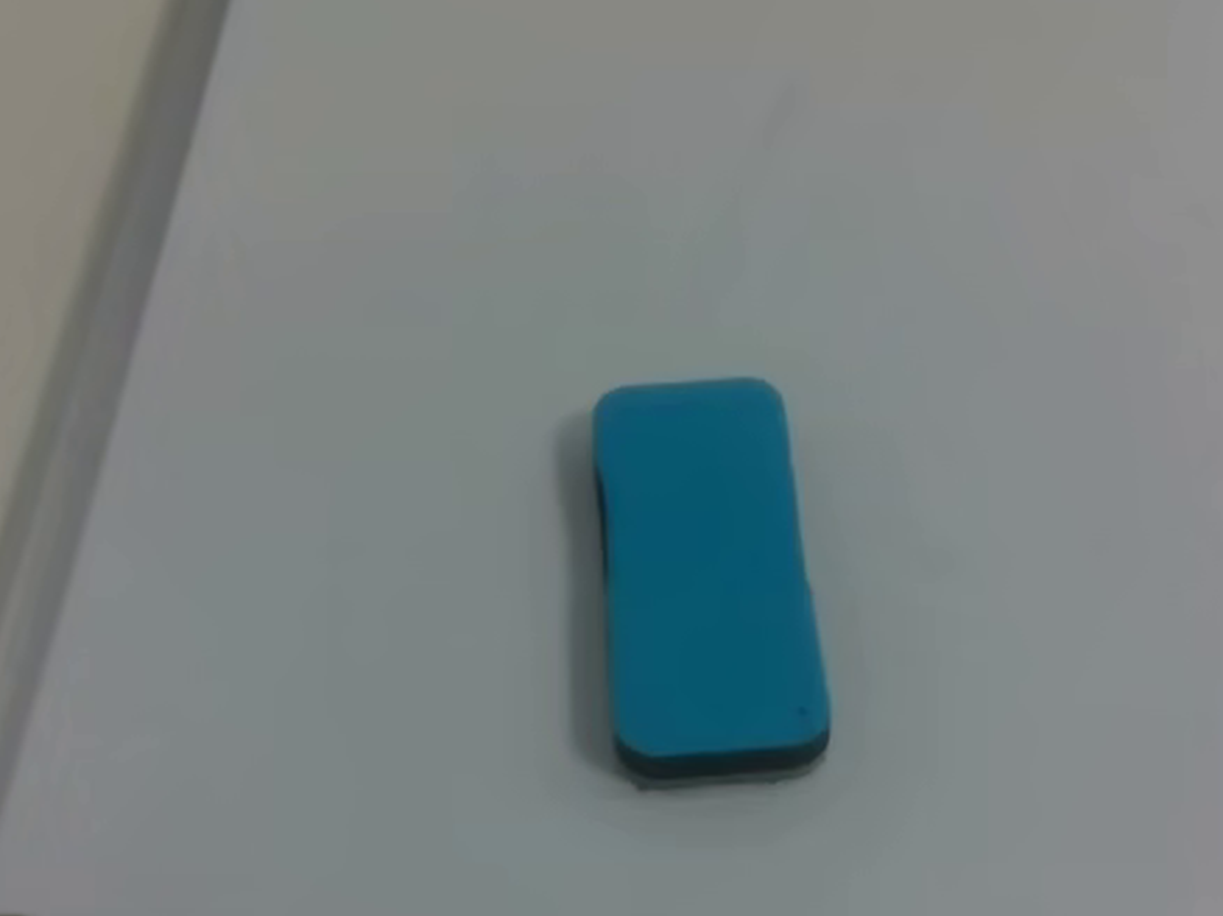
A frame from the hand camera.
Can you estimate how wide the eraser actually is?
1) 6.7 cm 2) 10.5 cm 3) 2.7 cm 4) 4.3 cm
4)
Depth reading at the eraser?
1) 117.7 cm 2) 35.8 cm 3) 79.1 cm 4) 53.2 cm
2)
